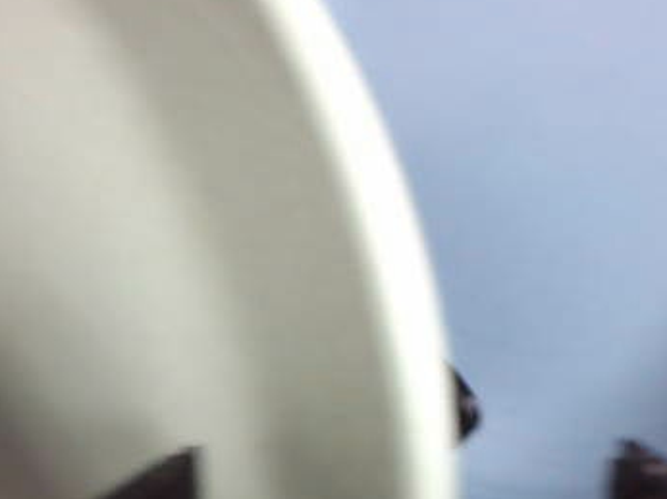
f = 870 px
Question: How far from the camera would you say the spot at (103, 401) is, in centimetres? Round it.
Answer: The z-distance from the camera to the spot at (103, 401) is 16 centimetres.

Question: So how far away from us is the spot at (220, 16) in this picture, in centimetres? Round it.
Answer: The spot at (220, 16) sits 12 centimetres from the camera.

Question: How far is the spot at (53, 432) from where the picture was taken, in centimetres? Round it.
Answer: The distance between the lens and the spot at (53, 432) is 17 centimetres.

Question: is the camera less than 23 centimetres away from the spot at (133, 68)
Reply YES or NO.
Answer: YES

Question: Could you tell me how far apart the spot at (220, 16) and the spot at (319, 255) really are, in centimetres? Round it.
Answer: The 3D distance between the spot at (220, 16) and the spot at (319, 255) comes to 3 centimetres.

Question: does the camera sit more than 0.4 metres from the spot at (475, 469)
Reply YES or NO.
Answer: NO

